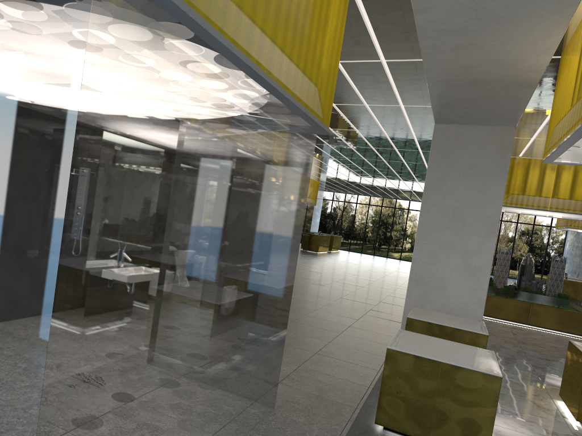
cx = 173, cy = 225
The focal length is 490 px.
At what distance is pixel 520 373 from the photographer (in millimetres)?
10611

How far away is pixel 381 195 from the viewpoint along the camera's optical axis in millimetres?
45330

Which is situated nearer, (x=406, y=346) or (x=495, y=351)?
(x=406, y=346)

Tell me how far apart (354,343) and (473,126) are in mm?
5719

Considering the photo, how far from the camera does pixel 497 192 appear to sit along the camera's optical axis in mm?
10910

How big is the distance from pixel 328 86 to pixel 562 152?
3.65m

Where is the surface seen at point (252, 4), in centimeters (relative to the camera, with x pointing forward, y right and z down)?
(396, 66, -181)

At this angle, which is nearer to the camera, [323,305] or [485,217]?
[485,217]

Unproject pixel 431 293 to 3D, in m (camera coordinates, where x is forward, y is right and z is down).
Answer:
(11.52, 6.12, 1.61)

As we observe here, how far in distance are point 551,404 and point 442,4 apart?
752 cm

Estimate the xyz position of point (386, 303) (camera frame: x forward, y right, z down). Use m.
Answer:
(17.98, 7.89, 2.90)

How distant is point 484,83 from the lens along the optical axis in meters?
8.15

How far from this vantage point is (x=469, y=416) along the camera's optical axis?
234 inches

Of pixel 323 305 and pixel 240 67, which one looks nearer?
pixel 240 67

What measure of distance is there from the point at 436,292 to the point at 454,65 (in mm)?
5944

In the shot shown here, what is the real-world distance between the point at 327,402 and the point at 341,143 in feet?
47.5

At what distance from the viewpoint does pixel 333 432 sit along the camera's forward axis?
624 centimetres

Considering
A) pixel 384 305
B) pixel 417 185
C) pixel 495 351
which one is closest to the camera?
pixel 495 351

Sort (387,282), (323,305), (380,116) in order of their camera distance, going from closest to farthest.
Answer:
(380,116) < (323,305) < (387,282)

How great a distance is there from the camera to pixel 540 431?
7339mm

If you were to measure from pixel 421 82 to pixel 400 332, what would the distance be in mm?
5770

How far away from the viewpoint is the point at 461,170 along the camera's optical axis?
444 inches

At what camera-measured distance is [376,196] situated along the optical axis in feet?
157
